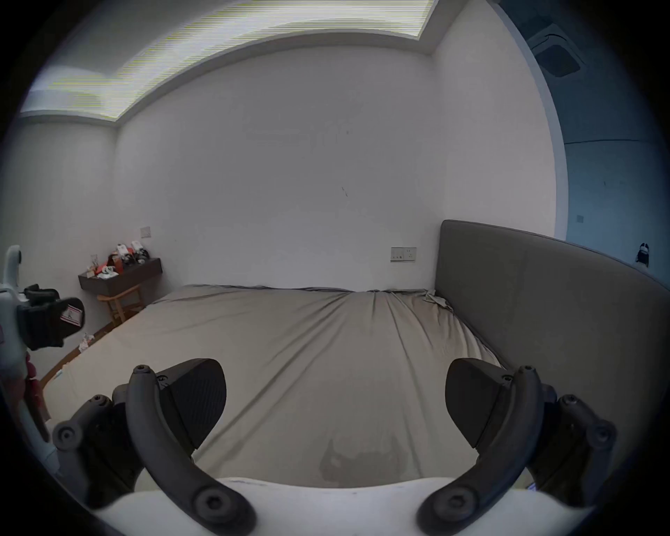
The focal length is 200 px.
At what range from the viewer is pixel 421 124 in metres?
1.005

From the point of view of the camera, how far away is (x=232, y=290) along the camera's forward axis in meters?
1.299

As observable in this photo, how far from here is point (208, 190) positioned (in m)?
1.162

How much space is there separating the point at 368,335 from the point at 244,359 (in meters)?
0.525

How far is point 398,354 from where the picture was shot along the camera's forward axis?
0.698 m

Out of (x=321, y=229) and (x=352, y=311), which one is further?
(x=321, y=229)

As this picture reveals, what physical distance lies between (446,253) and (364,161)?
763 mm

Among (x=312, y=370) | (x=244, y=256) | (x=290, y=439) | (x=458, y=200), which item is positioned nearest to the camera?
(x=290, y=439)

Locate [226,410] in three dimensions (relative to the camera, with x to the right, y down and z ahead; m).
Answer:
(-0.314, 0.411, 0.424)

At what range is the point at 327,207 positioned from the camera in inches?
46.93

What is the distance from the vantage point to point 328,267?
1.305 m

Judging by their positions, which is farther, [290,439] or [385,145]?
[385,145]

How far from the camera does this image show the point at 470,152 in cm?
80.7

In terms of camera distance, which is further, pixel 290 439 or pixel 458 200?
pixel 458 200

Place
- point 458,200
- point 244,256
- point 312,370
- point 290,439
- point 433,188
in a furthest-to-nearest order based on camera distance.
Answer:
point 244,256, point 433,188, point 458,200, point 312,370, point 290,439

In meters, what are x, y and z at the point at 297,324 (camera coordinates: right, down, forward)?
(-0.181, 0.266, 0.919)

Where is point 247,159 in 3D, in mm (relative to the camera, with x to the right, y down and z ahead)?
(-578, -720, 1108)

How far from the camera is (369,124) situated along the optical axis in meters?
1.028

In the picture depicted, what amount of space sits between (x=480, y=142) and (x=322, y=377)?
1284mm

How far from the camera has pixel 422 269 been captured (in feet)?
4.229

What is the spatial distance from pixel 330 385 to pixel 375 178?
1121mm

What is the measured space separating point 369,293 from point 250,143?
128.9cm

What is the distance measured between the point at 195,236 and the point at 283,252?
731 millimetres
